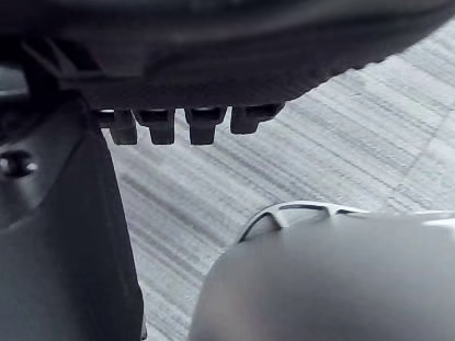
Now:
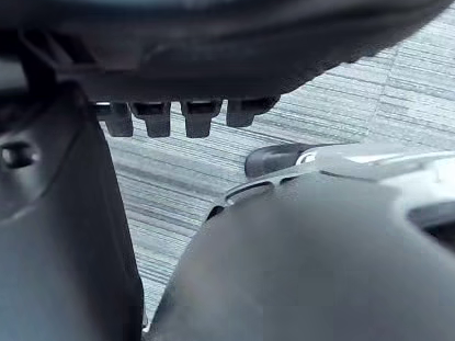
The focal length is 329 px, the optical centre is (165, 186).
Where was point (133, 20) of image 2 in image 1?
on the gripper
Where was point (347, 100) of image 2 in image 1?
[360, 193]
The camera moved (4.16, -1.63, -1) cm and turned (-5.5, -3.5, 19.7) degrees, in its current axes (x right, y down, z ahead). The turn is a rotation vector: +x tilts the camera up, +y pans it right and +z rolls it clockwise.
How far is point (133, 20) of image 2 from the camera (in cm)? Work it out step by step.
In image 1: it moves with the camera, so can't triangulate
Depth by eye ≈ 4.6 cm
